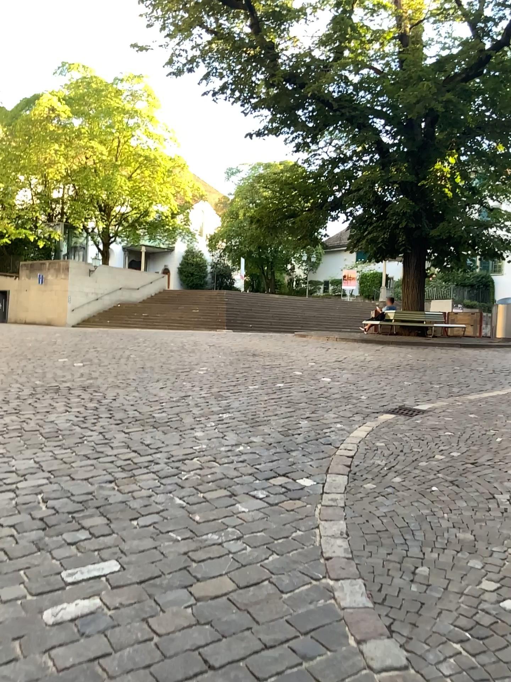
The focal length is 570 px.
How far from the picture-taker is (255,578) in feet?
8.88

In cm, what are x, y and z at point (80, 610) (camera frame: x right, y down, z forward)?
(-72, 114, 234)

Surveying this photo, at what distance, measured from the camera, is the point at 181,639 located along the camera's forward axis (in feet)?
7.26

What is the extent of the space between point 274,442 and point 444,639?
9.03 feet

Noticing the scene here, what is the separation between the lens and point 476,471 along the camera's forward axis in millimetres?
4172

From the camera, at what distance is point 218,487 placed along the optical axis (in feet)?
12.7

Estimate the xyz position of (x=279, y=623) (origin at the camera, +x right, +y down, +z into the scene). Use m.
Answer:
(0.10, 1.21, 2.36)

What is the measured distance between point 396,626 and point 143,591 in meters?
1.11

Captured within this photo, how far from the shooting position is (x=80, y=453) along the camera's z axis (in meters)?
4.40

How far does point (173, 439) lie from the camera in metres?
4.91

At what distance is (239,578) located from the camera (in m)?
2.70

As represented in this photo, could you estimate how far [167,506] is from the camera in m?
3.49

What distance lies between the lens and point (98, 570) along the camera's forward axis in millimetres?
2662

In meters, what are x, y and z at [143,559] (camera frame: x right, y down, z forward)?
(-0.55, 1.12, 2.81)
